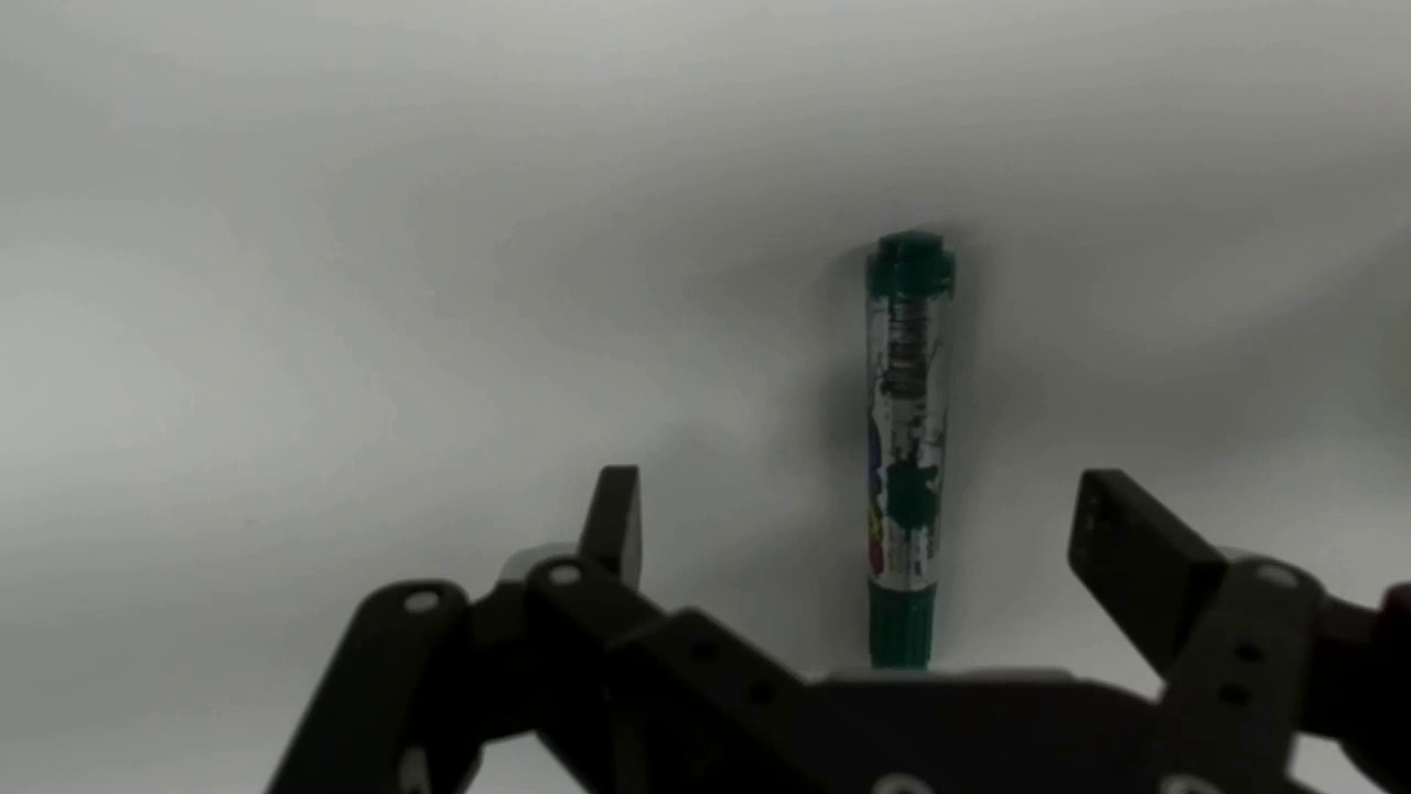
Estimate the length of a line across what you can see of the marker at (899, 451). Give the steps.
Physical size ~ 1.7 cm
Edges: (868, 451), (943, 451)
Size in the image = 943 - 868 = 75 px
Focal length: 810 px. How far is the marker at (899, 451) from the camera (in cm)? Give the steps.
Distance = focal length * physical size / size in the image = 810 * 1.7 / 75 = 18.4 cm
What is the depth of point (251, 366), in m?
0.207
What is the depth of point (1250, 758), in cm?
7.4
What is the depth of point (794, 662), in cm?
23.0
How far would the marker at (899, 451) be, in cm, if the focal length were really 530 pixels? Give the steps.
Distance = focal length * physical size / size in the image = 530 * 1.7 / 75 = 12.0 cm
